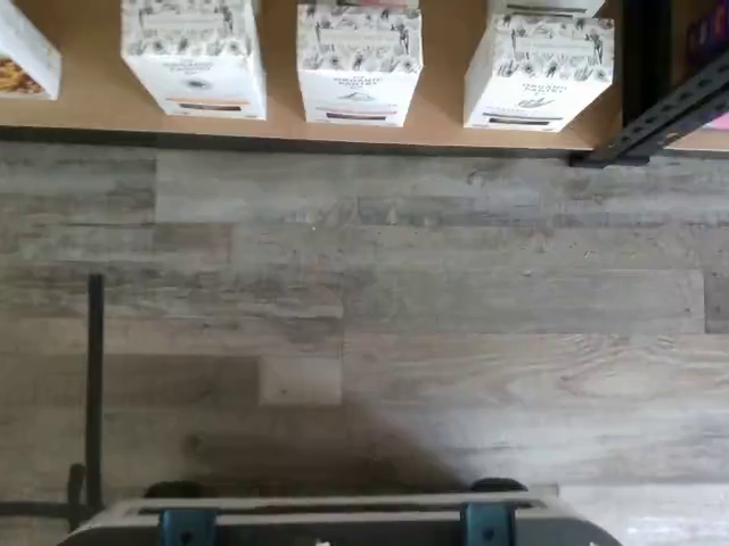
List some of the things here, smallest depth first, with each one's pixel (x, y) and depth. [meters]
- white food box: [194, 57], 0.670 m
- white food box: [357, 65], 0.673 m
- white food box: [526, 73], 0.677 m
- white food box: [30, 65], 0.752 m

